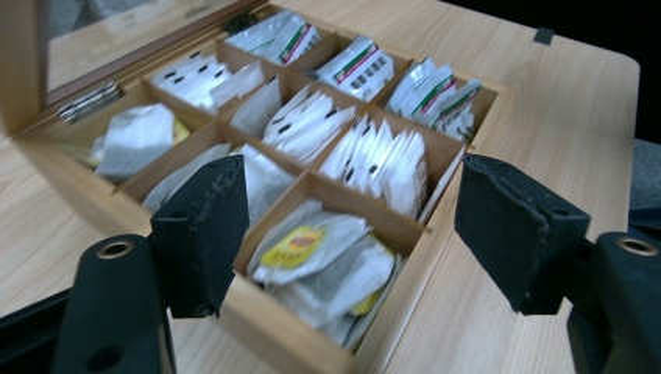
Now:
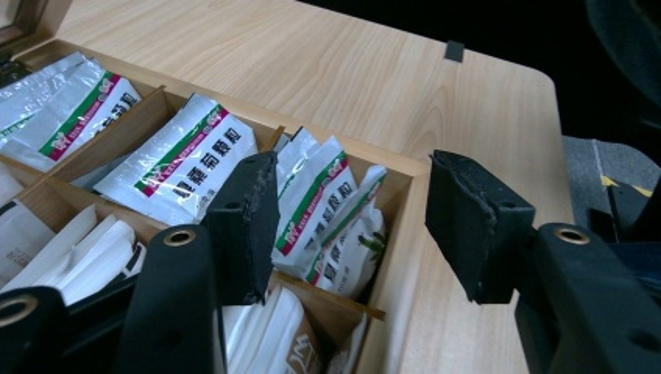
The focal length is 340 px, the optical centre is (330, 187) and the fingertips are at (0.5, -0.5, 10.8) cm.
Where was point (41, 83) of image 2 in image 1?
[269, 25]
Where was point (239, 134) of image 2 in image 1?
[385, 61]
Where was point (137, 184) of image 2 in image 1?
[333, 77]
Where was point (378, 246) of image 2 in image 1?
[468, 137]
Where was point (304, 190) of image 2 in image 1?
[428, 91]
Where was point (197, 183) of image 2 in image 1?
[362, 83]
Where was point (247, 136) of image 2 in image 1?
[389, 63]
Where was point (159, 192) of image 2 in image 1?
[343, 83]
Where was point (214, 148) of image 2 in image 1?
[371, 66]
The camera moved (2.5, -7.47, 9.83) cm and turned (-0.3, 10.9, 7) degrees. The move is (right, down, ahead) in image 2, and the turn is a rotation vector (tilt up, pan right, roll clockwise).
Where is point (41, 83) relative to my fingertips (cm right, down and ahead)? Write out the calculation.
In image 1: (269, 25)
Lens distortion: small
With the camera's turn undone = (269, 25) rotated by (0.3, -10.9, -7) degrees = (178, 26)
Disparity in x = 178 − 41 = 137 px
Pixels from centre = 178 − 330 = -152 px
Depth = (focal length × move right − pixels from centre × move ahead) ÷ disparity = (340 × 2.5 − (-152) × 9.83) ÷ 137 = (850 − (-1494.16)) ÷ 137 = 2344.16 ÷ 137 = 17.1 cm
Right of the camera ≈ -14.7 cm
Down from the camera ≈ -5.3 cm
From the fingertips = (right, down, depth) − fingertips = (-14.7, -5.3, 17.1) − (0.5, -0.5, 10.8) = (-15.2, -4.8, 6.3) cm
If I closed now, would that point be between the fingertips? no
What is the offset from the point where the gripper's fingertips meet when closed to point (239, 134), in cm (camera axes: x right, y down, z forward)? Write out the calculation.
In image 1: (385, 61)
Lens distortion: small
With the camera's turn undone = (385, 61) rotated by (0.3, -10.9, -7) degrees = (304, 58)
Disparity in y = 58 − 134 = -76 px
Pixels from centre = 58 − 187 = -129 px
Depth = (focal length × move down − pixels from centre × move ahead) ÷ disparity = (340 × (-7.47) − (-129) × 9.83) ÷ (-76) = (-2539.8 − (-1268.07)) ÷ (-76) = -1271.73 ÷ (-76) = 16.7 cm
Right of the camera = (x − centre x) × depth ÷ focal length = (239 − 330) × 16.7 ÷ 340 = -4.5 cm
Down from the camera = (y − centre y) × depth ÷ focal length = (134 − 187) × 16.7 ÷ 340 = -2.6 cm
From the fingertips = (right, down, depth) − fingertips = (-4.5, -2.6, 16.7) − (0.5, -0.5, 10.8) = (-5.0, -2.1, 5.9) cm
If I closed now, would that point be between the fingertips? no
